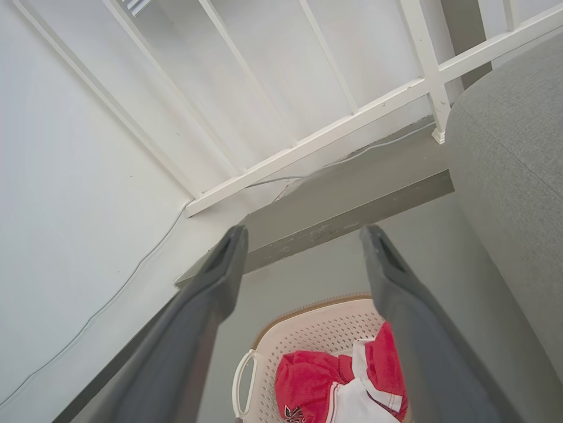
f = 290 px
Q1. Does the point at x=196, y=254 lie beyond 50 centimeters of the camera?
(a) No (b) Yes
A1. (b)

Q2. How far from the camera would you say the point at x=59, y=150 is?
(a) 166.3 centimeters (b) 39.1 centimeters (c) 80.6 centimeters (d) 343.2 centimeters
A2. (c)

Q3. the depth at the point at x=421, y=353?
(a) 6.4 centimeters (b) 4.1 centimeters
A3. (a)

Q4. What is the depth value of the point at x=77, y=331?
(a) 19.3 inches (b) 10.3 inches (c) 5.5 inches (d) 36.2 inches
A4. (d)

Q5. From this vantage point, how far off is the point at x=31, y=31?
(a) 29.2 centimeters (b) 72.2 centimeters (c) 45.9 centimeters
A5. (b)

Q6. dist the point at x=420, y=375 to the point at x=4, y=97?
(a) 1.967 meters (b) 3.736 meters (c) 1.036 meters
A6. (c)

